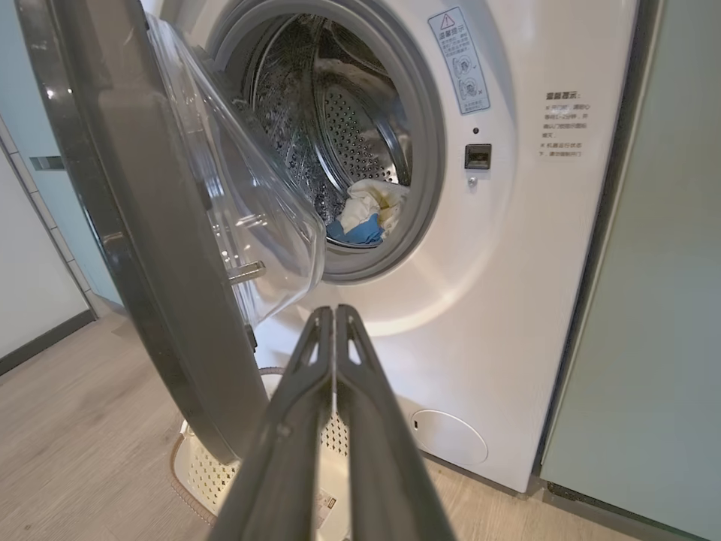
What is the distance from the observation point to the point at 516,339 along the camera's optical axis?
38.2 centimetres

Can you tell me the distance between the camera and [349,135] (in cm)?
70.7

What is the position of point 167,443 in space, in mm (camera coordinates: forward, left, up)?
(655, 361, -324)

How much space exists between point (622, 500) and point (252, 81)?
678mm

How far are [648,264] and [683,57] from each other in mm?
144

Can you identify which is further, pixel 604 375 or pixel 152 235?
pixel 604 375

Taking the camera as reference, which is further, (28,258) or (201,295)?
(28,258)

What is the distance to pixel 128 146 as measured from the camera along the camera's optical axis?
5.16 inches

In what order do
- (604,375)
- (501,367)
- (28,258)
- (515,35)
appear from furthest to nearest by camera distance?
1. (28,258)
2. (501,367)
3. (604,375)
4. (515,35)

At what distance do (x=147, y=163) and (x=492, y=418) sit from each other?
46.0cm

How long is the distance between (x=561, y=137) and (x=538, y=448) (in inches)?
14.49

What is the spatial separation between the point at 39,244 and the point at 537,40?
3.855 feet

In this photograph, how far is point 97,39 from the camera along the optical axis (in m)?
0.131

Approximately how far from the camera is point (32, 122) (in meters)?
0.692

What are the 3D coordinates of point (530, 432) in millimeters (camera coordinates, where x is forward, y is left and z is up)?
(438, -197, -189)

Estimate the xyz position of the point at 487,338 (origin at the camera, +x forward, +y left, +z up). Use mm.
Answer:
(399, -134, -72)

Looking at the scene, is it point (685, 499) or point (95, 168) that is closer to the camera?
point (95, 168)

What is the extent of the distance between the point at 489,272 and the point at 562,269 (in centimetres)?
6.1

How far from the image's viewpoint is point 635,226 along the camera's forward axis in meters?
0.282

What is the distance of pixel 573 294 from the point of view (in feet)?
1.083

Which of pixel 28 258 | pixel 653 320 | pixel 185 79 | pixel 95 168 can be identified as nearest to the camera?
pixel 95 168

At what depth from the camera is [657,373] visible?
330mm

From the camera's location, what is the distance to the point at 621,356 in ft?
1.109
